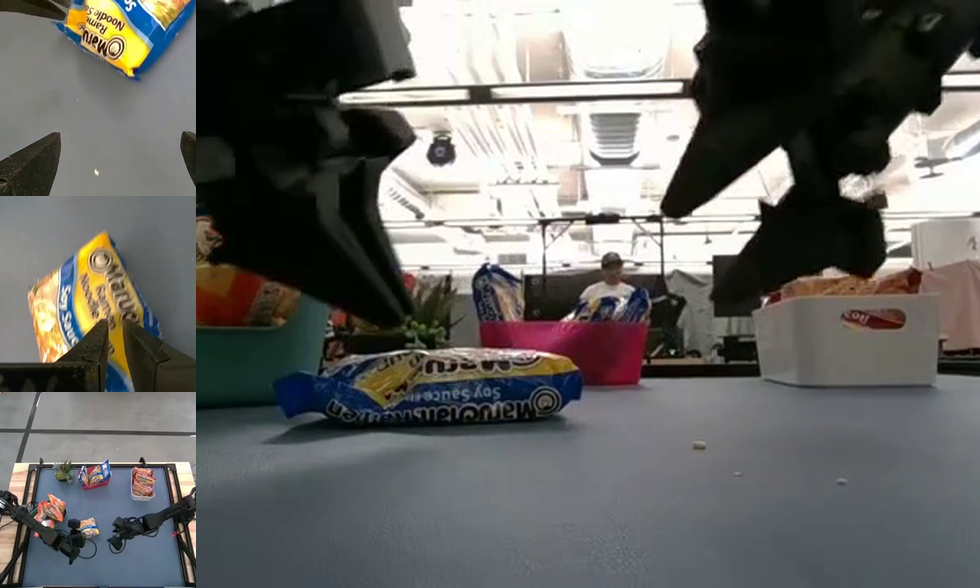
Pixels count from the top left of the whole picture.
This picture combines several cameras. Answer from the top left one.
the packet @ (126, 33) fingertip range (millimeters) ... 107
